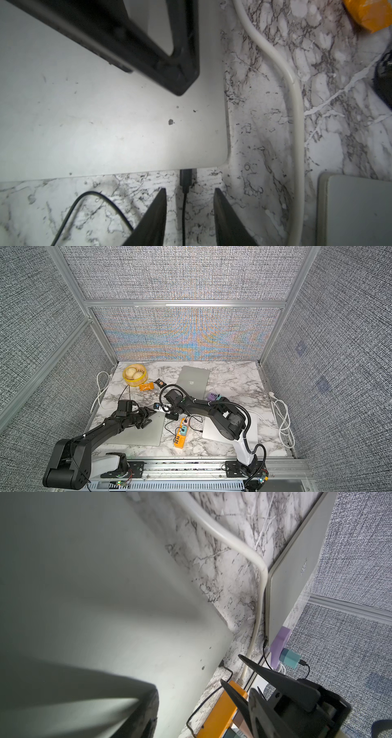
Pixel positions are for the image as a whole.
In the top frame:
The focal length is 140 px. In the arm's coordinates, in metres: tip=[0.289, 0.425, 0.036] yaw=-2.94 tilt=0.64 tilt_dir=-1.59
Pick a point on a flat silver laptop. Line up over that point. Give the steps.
Flat silver laptop: at (106, 128)
Where the gripper would land: (188, 190)
Error right in the image ≈ -0.062 m
Error up in the image ≈ 0.044 m
Image right, in the arm's axes = (cos(yaw), sin(yaw)) = (cos(-2.94), sin(-2.94)) = (-0.980, -0.200)
Image up, in the arm's axes = (-sin(yaw), cos(yaw)) = (0.200, -0.980)
Move = error right × image right + error up × image up = -0.062 × (-0.980, -0.200) + 0.044 × (0.200, -0.980) = (0.070, -0.031) m
New position = tip + move = (0.289, 0.425) + (0.070, -0.031) = (0.359, 0.394) m
Length of the move = √(0.070² + (-0.031)²) = 0.077 m
Lined up before moving (within 0.02 m)? 0.077 ≥ 0.02, so no
